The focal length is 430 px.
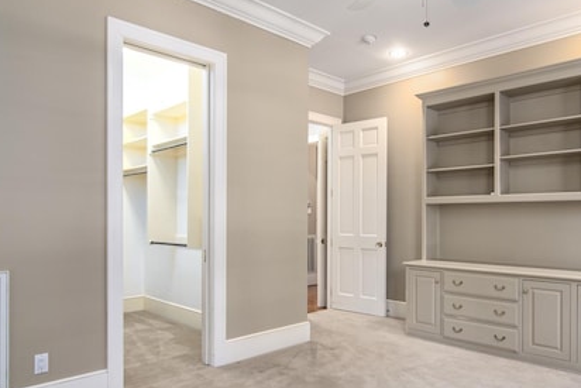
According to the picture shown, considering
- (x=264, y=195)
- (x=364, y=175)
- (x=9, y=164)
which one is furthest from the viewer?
(x=364, y=175)

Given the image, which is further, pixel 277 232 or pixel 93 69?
pixel 277 232

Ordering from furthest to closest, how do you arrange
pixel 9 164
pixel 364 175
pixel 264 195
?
pixel 364 175 > pixel 264 195 > pixel 9 164

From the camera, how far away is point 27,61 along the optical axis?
2766mm

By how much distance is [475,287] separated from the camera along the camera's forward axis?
362 cm

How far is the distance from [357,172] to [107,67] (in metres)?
3.07

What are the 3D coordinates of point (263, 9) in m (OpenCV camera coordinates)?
(-0.21, -1.55, 3.80)

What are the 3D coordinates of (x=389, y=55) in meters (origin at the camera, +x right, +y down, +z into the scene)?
(1.11, -1.52, 4.76)

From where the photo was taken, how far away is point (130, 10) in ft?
10.4

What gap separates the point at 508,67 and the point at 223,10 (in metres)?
2.74

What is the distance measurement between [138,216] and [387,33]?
12.8 feet

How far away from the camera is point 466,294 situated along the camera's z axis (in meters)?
3.69

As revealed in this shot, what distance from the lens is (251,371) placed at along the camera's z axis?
331cm

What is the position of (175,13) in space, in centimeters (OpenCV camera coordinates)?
(-83, -132, 340)

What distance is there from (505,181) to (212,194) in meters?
2.70

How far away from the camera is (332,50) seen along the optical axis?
15.3ft

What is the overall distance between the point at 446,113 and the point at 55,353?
405cm

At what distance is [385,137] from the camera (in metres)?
5.05

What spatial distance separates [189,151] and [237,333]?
6.08 ft

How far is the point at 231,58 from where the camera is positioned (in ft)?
12.1

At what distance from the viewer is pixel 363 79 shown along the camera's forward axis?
17.9 feet

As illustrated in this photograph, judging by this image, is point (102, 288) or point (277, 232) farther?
point (277, 232)

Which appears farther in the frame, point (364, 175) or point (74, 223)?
point (364, 175)
